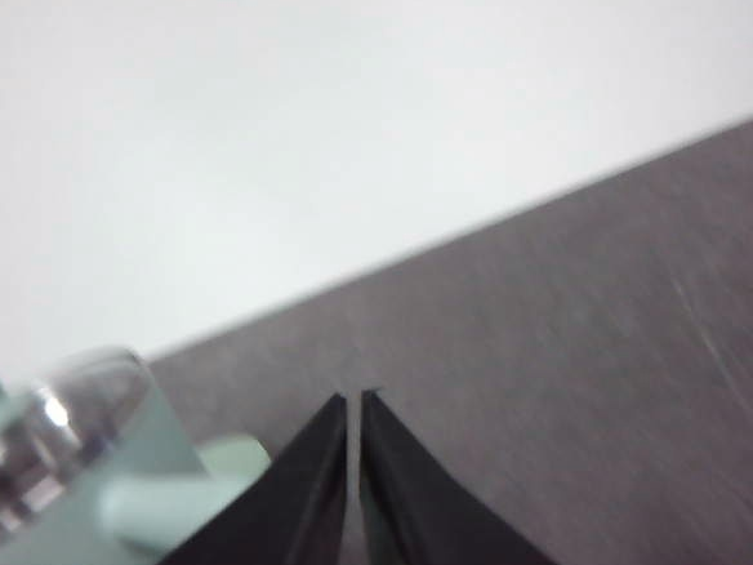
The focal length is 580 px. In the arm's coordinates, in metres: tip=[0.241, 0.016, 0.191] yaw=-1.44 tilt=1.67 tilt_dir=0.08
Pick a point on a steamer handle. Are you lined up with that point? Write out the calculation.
Steamer handle: at (166, 507)
Where the gripper would land if lowered straight down: below the picture
Offset right in the picture ≈ -0.111 m
Offset up in the picture ≈ 0.097 m
Picture right, in the arm's axes = (cos(yaw), sin(yaw)) = (cos(-1.44), sin(-1.44)) = (0.130, -0.991)
Picture up, in the arm's axes = (-sin(yaw), cos(yaw)) = (0.991, 0.130)
Move = offset right * picture right + offset up * picture up = -0.111 * (0.130, -0.991) + 0.097 * (0.991, 0.130) = (0.082, 0.123) m
Goal = tip + move = (0.241, 0.016) + (0.082, 0.123) = (0.323, 0.139) m
Distance to move = sqrt(0.082^2 + 0.123^2) = 0.148 m
Lined up (within 0.02 m)? 0.148 >= 0.02, so no
